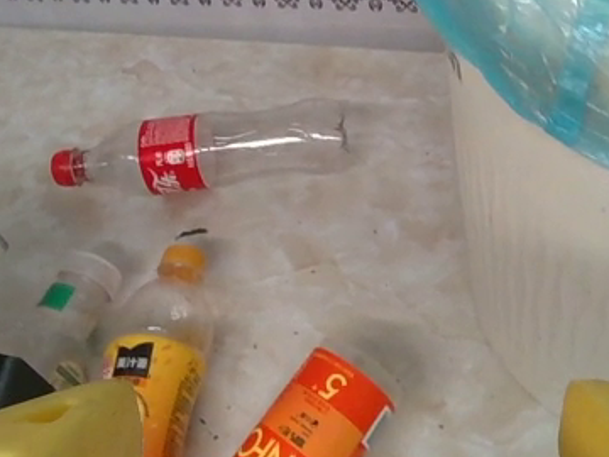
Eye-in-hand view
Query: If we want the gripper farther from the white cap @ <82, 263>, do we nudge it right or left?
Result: right
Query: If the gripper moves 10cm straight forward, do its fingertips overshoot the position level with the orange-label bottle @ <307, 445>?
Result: nope
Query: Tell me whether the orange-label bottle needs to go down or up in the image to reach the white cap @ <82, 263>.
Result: up
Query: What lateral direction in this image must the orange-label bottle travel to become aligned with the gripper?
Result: right
